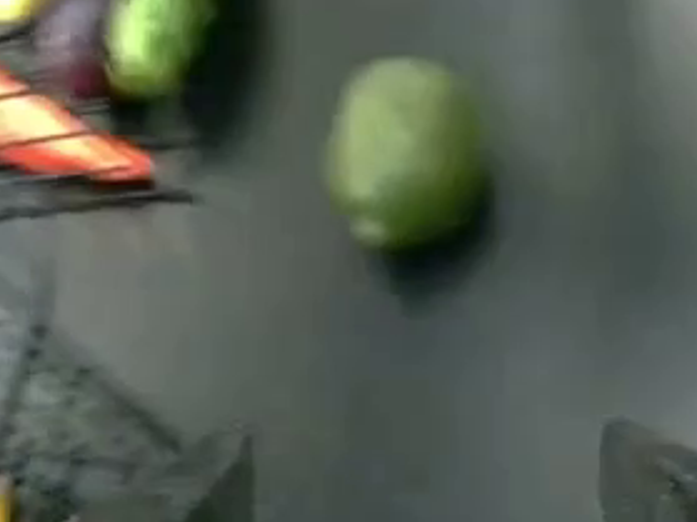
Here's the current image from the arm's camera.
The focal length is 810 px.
Input: Exceeds 10cm in width: the green avocado at pixel (408, 176)?
Output: no
Input: So how far away from us is the green avocado at pixel (408, 176) in this picture? Roughly is fine.
Output: From the viewpoint of this photo, the green avocado at pixel (408, 176) is 27cm away.
